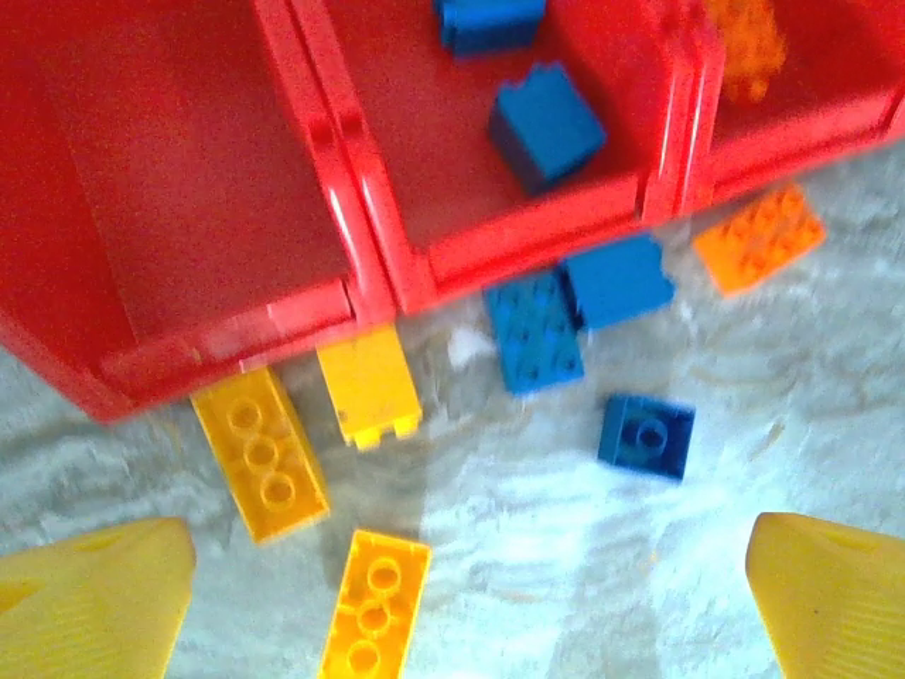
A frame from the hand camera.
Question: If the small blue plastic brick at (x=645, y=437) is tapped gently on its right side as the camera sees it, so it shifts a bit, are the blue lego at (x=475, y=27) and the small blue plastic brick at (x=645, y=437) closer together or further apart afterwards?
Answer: closer together

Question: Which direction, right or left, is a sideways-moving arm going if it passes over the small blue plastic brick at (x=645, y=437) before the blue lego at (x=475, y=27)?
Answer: left

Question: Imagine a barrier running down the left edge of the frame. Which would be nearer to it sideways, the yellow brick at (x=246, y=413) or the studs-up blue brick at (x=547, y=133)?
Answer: the yellow brick

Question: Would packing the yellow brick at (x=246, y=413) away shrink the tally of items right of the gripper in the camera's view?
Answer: no

